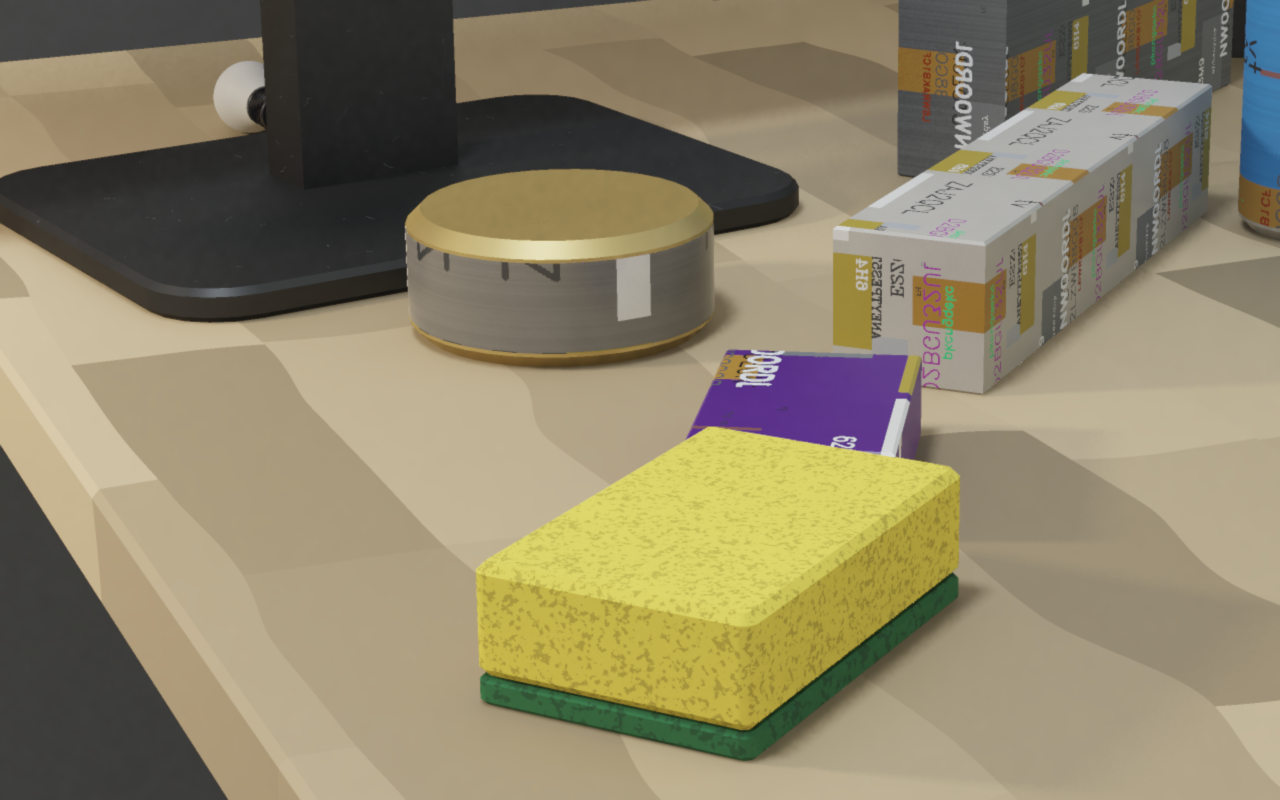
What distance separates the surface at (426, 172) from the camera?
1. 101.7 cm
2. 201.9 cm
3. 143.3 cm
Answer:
1
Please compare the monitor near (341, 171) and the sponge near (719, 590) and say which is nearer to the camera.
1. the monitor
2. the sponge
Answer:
2
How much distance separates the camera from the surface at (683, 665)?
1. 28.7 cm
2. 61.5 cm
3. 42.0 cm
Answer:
2
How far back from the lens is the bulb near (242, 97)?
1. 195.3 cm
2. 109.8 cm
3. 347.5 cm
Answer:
2
